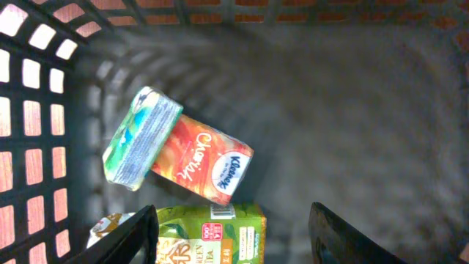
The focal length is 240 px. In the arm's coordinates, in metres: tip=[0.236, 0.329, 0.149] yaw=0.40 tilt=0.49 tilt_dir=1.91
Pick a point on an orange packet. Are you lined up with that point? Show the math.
Orange packet: pixel (204, 158)
Where the gripper would land: (229, 177)
Offset right in the picture ≈ -0.021 m
Offset up in the picture ≈ 0.015 m
Picture right, in the arm's axes = (cos(yaw), sin(yaw)) = (cos(0.40), sin(0.40)) = (0.921, 0.389)
Picture up, in the arm's axes = (-sin(yaw), cos(yaw)) = (-0.389, 0.921)
Move = offset right * picture right + offset up * picture up = -0.021 * (0.921, 0.389) + 0.015 * (-0.389, 0.921) = (-0.025, 0.006) m
Goal = tip + move = (0.236, 0.329) + (-0.025, 0.006) = (0.211, 0.335) m
Distance to move = sqrt((-0.025)^2 + 0.006^2) = 0.026 m
Lined up (within 0.02 m)? 0.026 >= 0.02, so no
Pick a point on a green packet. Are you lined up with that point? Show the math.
Green packet: pixel (214, 234)
Where the gripper would land: (229, 177)
Offset right in the picture ≈ -0.011 m
Offset up in the picture ≈ -0.039 m
Picture right, in the arm's axes = (cos(yaw), sin(yaw)) = (cos(0.40), sin(0.40)) = (0.921, 0.389)
Picture up, in the arm's axes = (-sin(yaw), cos(yaw)) = (-0.389, 0.921)
Move = offset right * picture right + offset up * picture up = -0.011 * (0.921, 0.389) + (-0.039) * (-0.389, 0.921) = (0.005, -0.040) m
Goal = tip + move = (0.236, 0.329) + (0.005, -0.040) = (0.241, 0.289) m
Distance to move = sqrt(0.005^2 + (-0.040)^2) = 0.040 m
Lined up (within 0.02 m)? 0.040 >= 0.02, so no
